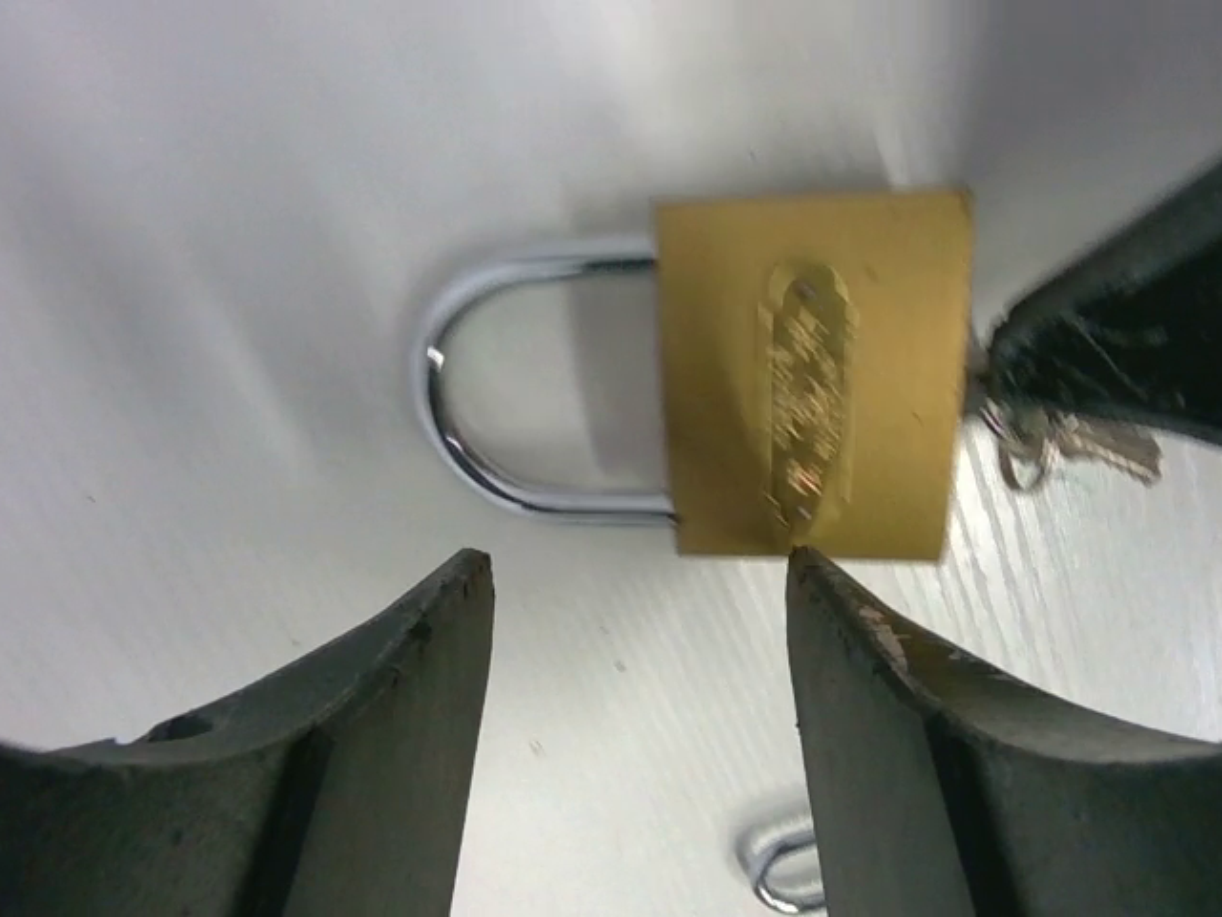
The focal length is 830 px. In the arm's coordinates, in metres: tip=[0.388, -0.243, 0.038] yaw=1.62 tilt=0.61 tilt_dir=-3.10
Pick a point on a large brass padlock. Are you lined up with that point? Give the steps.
Large brass padlock: at (812, 285)
Going straight down, the gripper lands at: (638, 520)
Gap right in the picture ≈ 0.028 m
Gap up in the picture ≈ 0.050 m
Picture right, in the arm's axes = (cos(yaw), sin(yaw)) = (cos(1.62), sin(1.62)) = (-0.049, 0.999)
Picture up, in the arm's axes = (-sin(yaw), cos(yaw)) = (-0.999, -0.049)
Move = gap right × picture right + gap up × picture up = 0.028 × (-0.049, 0.999) + 0.050 × (-0.999, -0.049) = (-0.051, 0.026) m
New position = tip + move = (0.388, -0.243) + (-0.051, 0.026) = (0.337, -0.217) m
Length of the move = √((-0.051)² + 0.026²) = 0.057 m
Lined up (within 0.02 m)? 0.057 ≥ 0.02, so no
